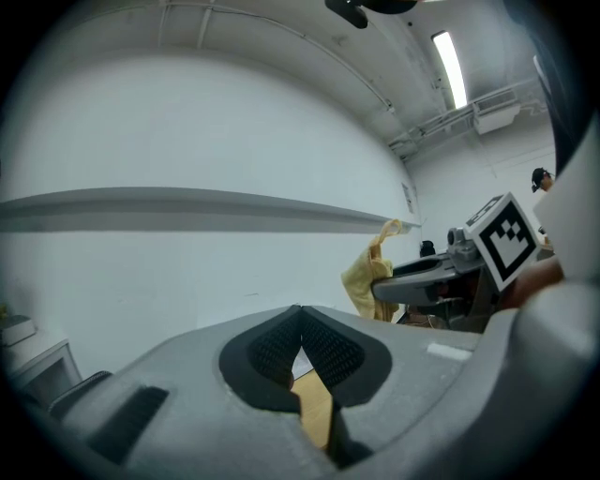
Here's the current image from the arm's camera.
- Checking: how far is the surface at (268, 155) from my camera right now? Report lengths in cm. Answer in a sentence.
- The camera depth at the surface at (268, 155) is 72.3 cm.
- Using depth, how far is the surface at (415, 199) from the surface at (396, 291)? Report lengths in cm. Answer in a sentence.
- Taking depth into account, the surface at (415, 199) and the surface at (396, 291) are 362.1 cm apart.
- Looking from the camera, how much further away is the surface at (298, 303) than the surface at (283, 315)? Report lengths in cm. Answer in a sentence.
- Seen from the camera, the surface at (298, 303) lies further off than the surface at (283, 315) by about 75.1 cm.
